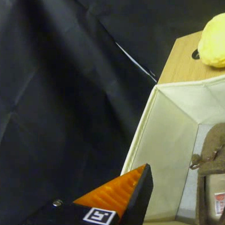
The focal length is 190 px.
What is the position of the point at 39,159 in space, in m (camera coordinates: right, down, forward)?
(-0.328, 0.222, 0.731)

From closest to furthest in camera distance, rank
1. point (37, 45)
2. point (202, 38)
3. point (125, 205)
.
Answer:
point (125, 205) → point (202, 38) → point (37, 45)

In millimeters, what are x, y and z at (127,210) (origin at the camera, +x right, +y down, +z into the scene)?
(2, 62, 93)

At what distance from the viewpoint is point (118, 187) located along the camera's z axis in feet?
0.39

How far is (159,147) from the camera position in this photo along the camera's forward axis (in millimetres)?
293

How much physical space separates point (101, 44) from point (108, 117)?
0.41 metres

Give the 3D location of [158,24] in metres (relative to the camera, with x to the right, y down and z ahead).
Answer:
(0.178, -0.451, 0.736)

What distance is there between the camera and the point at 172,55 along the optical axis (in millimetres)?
680

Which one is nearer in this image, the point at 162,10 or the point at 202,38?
the point at 202,38

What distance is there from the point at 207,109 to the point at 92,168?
685mm

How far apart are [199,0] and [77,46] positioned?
23.23 inches

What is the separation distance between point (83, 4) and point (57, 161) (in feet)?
2.75

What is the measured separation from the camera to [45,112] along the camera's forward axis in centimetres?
77.2

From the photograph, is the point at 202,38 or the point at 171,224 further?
the point at 202,38

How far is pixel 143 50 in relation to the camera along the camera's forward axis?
3.053ft

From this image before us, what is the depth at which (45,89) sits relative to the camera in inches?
30.62

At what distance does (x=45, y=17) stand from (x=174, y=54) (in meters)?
0.66

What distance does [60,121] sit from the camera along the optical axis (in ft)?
2.64

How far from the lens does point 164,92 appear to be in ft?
0.95

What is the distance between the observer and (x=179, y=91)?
26.8 cm

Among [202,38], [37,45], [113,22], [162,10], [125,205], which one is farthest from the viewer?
[113,22]

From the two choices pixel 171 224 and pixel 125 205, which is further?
pixel 171 224

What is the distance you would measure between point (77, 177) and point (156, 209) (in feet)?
1.89
